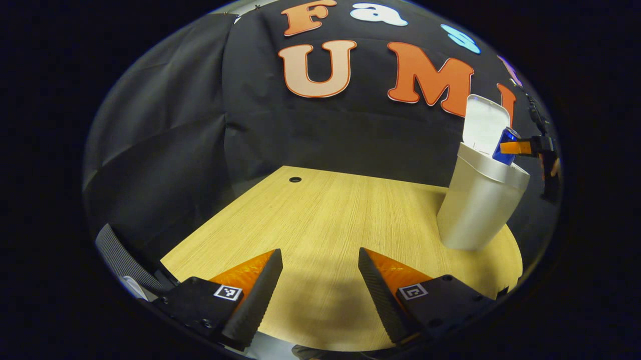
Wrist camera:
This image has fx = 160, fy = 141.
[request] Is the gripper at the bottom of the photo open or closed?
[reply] It is open.
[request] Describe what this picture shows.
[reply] A fisheye view shows an open gripper with orange and black fingers over a light wooden table with a pale bin on it, in front of a black curtain with colourful letters, while another orange-tipped gripper holds something blue at the bin's opening.
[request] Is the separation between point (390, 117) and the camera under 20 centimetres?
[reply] No
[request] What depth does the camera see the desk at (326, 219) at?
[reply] About 40.8 centimetres
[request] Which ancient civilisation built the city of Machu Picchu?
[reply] Machu Picchu was built by the Inca in the 15th century.
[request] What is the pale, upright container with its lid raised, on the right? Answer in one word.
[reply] Bin
